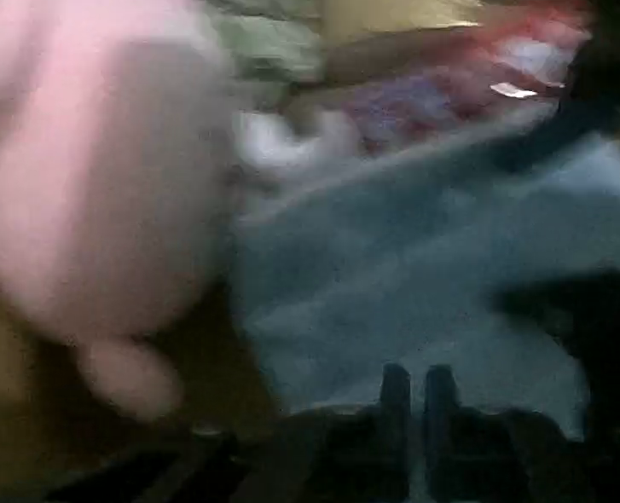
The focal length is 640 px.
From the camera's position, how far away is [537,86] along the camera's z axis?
0.235m

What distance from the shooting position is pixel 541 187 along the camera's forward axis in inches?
9.23

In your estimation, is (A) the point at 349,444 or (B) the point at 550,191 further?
(B) the point at 550,191

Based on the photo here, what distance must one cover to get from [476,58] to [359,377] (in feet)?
0.436

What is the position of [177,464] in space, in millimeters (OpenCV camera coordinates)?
(-19, 29, 82)

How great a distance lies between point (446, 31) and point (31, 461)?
0.213 meters

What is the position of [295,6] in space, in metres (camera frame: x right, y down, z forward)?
(-0.008, -0.095, 0.237)

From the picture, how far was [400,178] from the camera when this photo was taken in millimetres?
235

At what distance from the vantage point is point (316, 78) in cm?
24.4

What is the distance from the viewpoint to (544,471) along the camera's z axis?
0.075 meters

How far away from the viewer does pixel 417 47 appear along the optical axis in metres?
0.240

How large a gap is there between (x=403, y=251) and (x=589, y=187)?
0.080 meters

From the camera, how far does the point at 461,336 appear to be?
227 millimetres

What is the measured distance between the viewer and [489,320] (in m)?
0.227

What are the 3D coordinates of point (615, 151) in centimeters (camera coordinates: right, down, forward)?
(12.4, -4.1, 23.7)

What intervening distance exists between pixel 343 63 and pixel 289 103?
2.6 cm

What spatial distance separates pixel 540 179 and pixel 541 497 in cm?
18.7

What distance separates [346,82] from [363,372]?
113mm

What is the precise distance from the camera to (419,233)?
23.4cm
